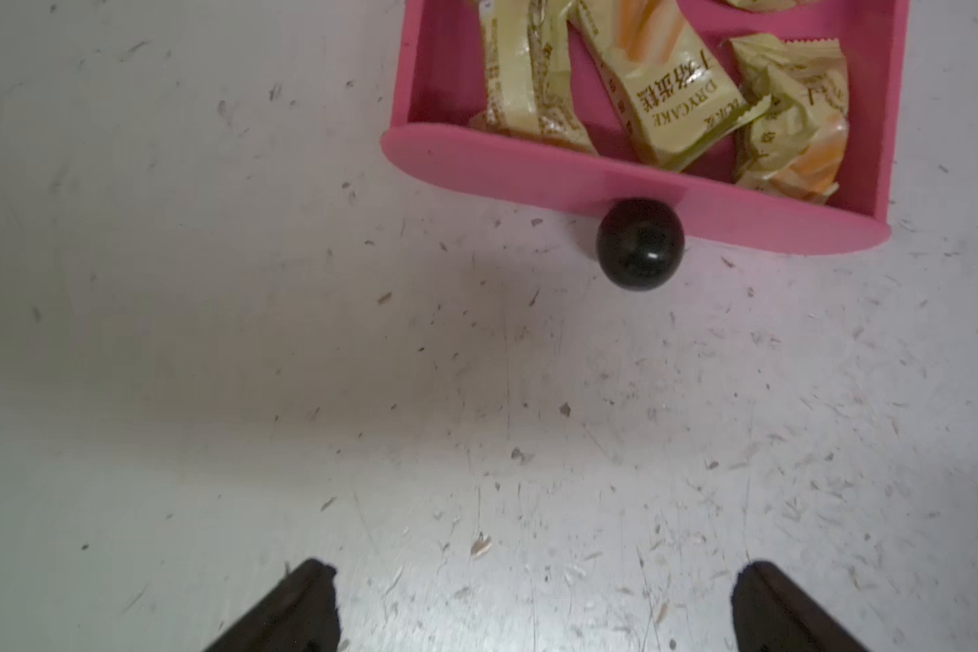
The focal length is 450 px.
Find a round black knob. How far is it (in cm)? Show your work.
Location: (641, 231)
Opposite edges: (596, 244), (684, 244)
Apparent size = 684 - 596 = 88 px
True size ≈ 2.9 cm
Depth = focal length * true size / apparent size = 450 * 2.9 / 88 = 14.8 cm
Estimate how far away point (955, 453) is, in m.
0.201
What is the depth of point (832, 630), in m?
0.072
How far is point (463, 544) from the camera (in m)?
0.164
